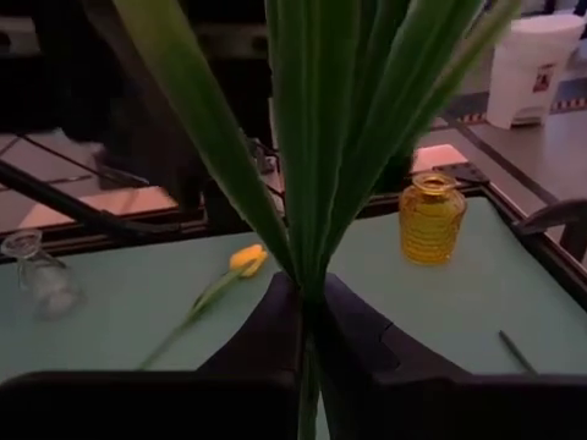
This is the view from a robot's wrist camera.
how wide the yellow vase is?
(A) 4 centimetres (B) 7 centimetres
B
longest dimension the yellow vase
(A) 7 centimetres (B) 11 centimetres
B
